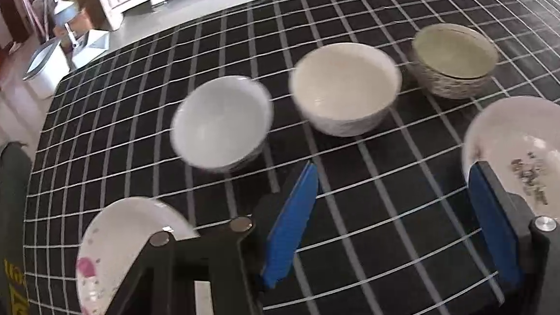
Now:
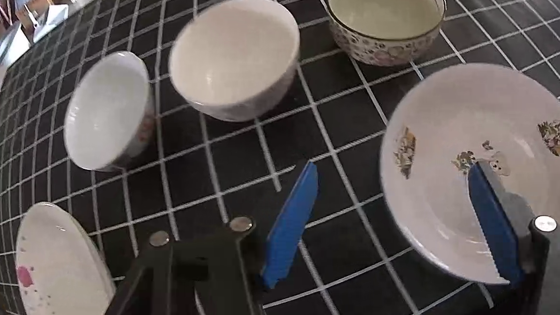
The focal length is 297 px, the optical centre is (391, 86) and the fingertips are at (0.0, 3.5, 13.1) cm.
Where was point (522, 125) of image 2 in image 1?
[555, 140]
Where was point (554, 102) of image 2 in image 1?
out of view
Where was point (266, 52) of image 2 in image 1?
[374, 85]
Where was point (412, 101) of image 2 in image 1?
[477, 125]
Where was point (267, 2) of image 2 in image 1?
[366, 47]
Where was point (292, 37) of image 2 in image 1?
[394, 75]
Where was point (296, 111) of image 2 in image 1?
[391, 131]
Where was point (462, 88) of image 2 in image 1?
[512, 114]
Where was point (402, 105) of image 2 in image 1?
[471, 128]
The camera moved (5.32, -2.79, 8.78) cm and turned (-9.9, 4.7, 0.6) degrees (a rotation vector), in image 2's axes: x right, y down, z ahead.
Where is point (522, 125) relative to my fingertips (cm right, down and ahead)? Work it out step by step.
Same point in image 1: (555, 140)
Lens distortion: too large to triangulate
Estimated depth ≈ 24.9 cm
Right of the camera ≈ 11.9 cm
Down from the camera ≈ 3.5 cm
Offset = (right, down, depth) - fingertips = (11.9, 3.5, 24.9) - (0.0, 3.5, 13.1) = (11.9, 0.0, 11.8) cm
Between the fingers? no
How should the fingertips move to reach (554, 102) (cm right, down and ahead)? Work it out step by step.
Same point in image 1: out of view, so can't triangulate
Estimated depth ≈ 24.1 cm
Right of the camera ≈ 14.9 cm
Down from the camera ≈ 1.4 cm
Offset = (right, down, depth) - fingertips = (14.9, 1.4, 24.1) - (0.0, 3.5, 13.1) = (14.9, -2.1, 11.0) cm
Between the fingers? no
